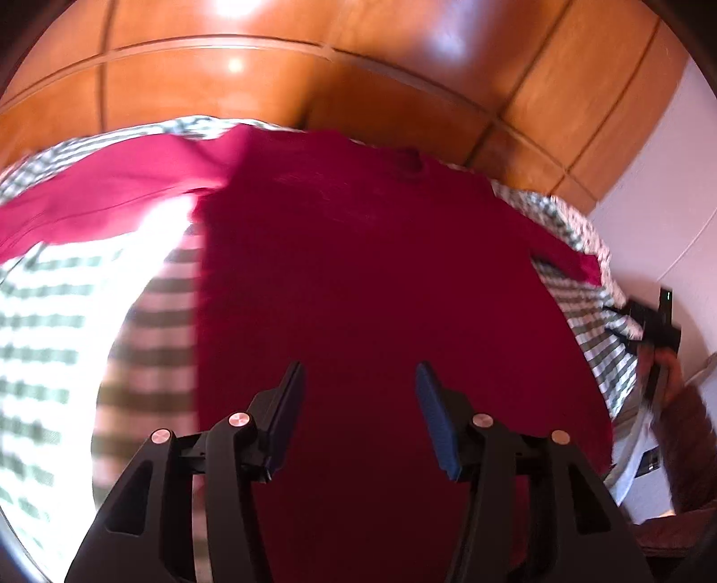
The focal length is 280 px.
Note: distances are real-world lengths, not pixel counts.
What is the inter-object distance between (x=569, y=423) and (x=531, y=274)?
21.8 centimetres

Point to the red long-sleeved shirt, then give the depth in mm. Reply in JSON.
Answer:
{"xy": [359, 278], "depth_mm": 226}

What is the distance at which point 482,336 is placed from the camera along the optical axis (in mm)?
240

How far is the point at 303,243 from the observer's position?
0.743ft

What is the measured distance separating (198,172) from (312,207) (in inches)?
4.85

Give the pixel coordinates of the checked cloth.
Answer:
[45,337]

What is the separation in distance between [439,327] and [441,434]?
15.5cm

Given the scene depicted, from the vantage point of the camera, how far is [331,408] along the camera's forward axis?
0.527 ft

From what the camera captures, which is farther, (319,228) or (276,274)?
(319,228)

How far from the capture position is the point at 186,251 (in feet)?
0.590

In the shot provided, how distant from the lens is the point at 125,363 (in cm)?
12.0

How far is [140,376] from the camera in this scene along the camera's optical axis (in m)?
0.121

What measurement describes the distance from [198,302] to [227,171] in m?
0.153

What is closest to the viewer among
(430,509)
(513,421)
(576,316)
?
(430,509)

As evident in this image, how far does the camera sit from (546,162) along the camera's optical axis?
0.591 metres

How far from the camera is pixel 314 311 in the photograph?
19.3 cm

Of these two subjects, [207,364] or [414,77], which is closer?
[207,364]

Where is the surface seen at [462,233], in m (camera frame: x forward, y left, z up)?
(0.325, -0.136, 0.090)

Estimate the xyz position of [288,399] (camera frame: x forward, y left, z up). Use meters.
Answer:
(0.091, 0.023, -0.033)
